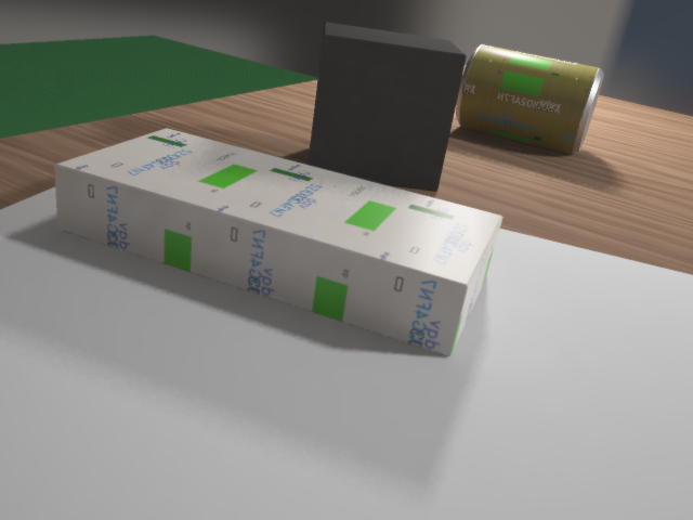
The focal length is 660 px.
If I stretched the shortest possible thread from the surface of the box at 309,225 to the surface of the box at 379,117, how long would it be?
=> 3 inches
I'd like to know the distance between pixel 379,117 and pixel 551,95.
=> 8 inches
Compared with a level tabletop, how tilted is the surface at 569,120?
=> 84 degrees
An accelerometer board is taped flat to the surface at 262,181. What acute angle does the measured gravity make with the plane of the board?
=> 90 degrees
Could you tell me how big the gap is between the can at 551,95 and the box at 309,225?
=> 10 inches
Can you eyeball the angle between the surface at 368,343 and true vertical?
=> 90 degrees
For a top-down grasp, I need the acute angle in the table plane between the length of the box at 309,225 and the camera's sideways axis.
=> 21 degrees
